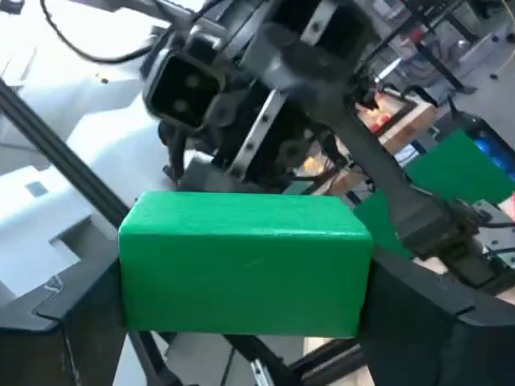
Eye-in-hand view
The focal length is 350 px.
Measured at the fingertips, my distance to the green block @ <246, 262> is 2.5 cm.
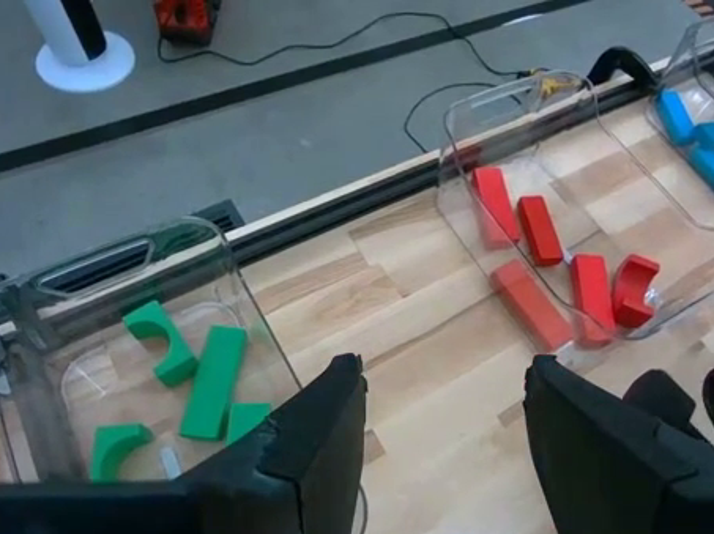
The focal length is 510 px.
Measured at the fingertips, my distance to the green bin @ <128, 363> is 38.3 cm.
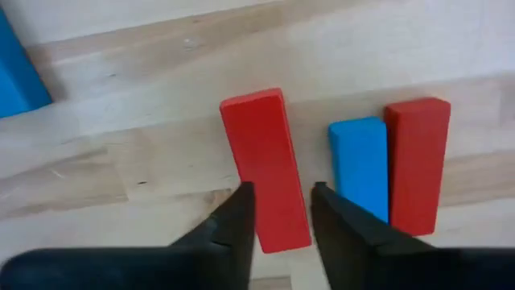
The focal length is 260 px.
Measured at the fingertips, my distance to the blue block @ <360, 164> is 4.3 cm.
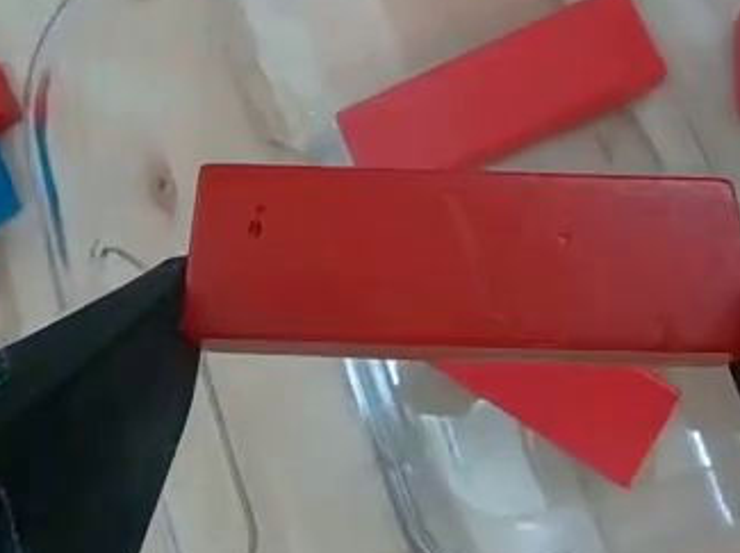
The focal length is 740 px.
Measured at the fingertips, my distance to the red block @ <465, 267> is 1.5 cm.
